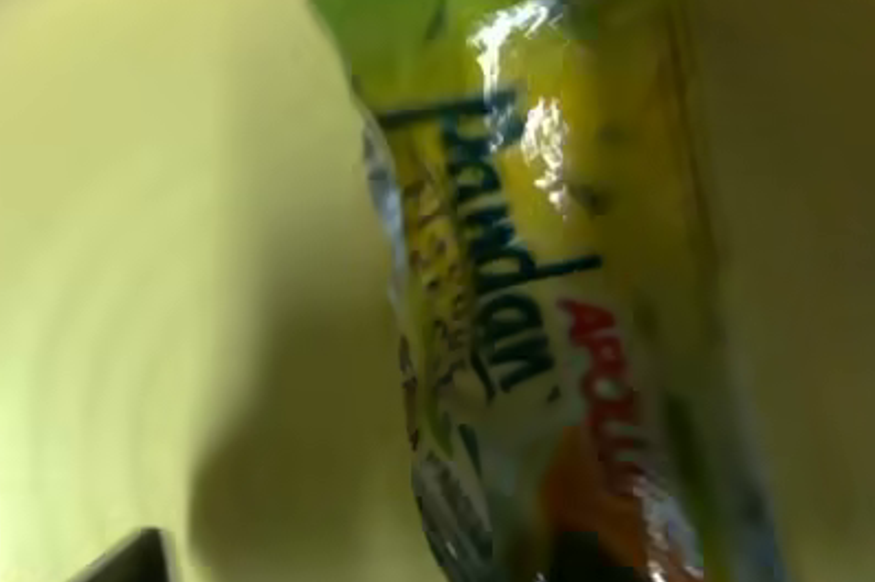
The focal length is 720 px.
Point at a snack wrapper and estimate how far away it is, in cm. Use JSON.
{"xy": [511, 36], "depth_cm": 8.3}
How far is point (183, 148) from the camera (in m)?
0.092
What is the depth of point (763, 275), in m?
0.097
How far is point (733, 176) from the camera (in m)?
0.094
